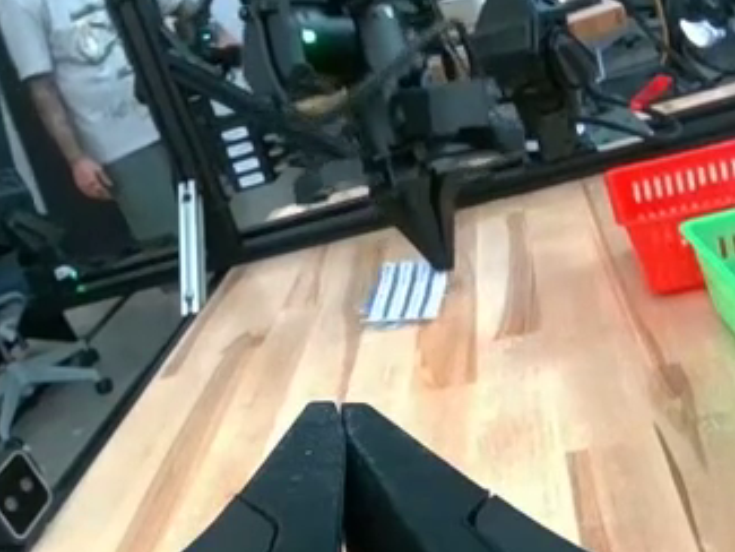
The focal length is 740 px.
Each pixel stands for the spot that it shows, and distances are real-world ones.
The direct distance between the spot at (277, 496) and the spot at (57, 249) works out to 89.4 cm.
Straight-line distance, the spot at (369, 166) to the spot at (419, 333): 12.8 cm.
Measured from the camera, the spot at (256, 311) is 68.3 cm away.
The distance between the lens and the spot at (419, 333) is 54.1 cm.
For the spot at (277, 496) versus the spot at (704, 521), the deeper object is the spot at (704, 521).
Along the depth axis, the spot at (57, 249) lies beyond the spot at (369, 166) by 32.9 cm.
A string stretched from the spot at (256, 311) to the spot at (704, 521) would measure 44.8 cm.
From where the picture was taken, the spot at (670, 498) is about 33.0 cm away.
